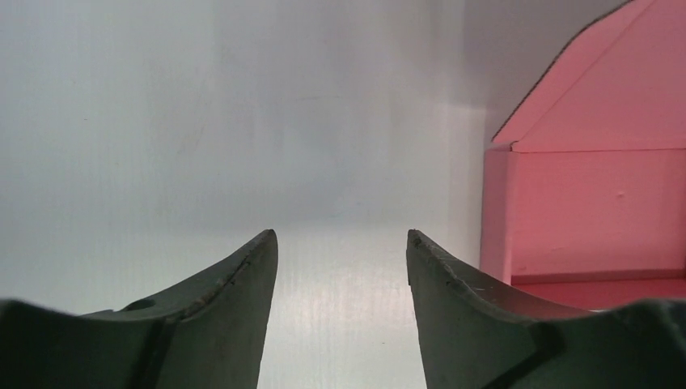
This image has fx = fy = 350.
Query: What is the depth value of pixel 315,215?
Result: Approximately 18.7 centimetres
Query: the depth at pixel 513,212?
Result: Approximately 17.4 centimetres
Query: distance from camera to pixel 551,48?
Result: Approximately 17.9 centimetres
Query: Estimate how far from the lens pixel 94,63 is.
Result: Approximately 16.9 centimetres
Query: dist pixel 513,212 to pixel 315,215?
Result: Approximately 10.1 centimetres
